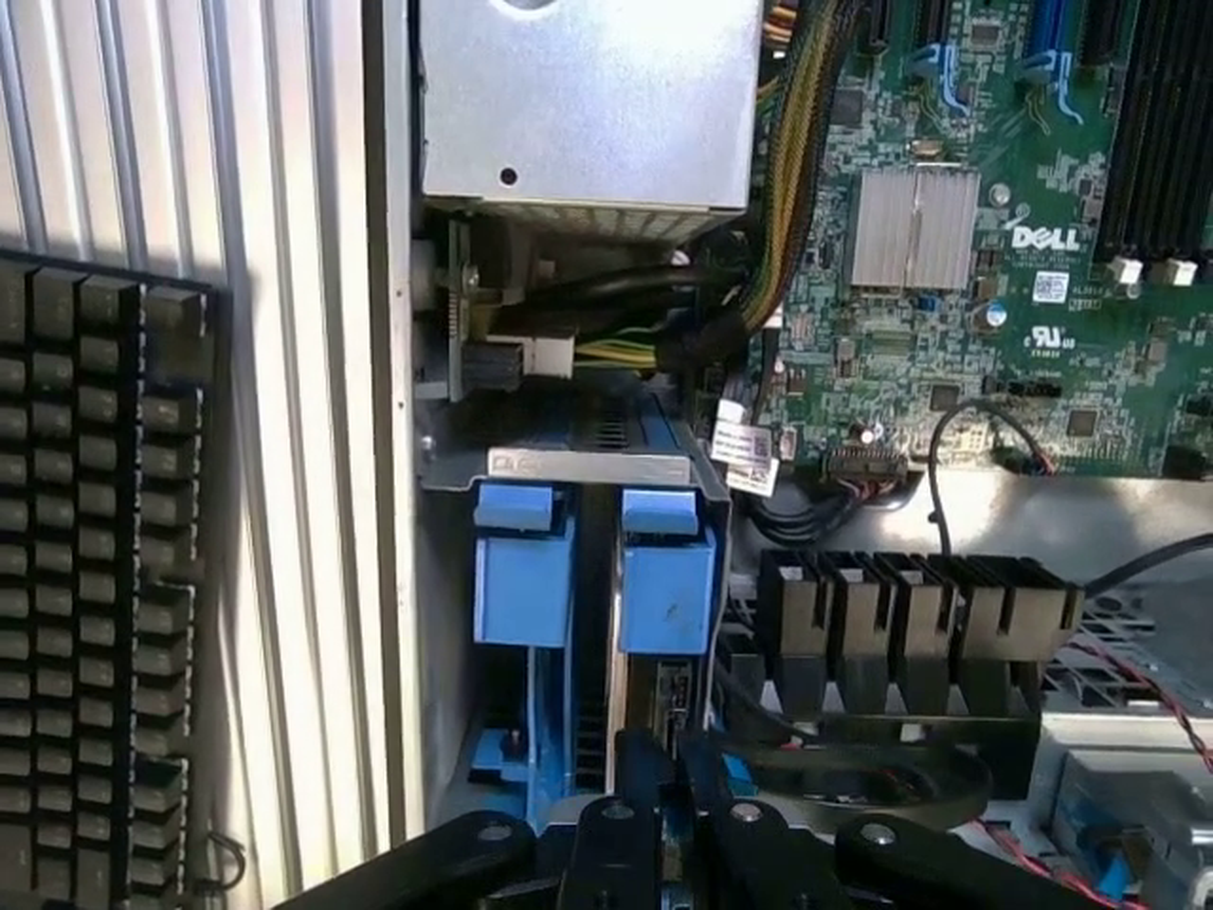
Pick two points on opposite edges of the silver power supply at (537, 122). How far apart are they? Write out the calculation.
Real size ~ 6.1 cm
Opposite edges: (421, 122), (753, 122)
Size in the image = 753 - 421 = 332 px
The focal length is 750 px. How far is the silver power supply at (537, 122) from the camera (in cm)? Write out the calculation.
Distance = focal length * real size / size in the image = 750 * 6.1 / 332 = 13.8 cm
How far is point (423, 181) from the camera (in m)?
0.14
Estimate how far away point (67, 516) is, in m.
0.29
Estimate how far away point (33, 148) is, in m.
0.29
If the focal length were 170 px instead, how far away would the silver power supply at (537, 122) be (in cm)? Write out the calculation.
Distance = focal length * real size / size in the image = 170 * 6.1 / 332 = 3.1 cm
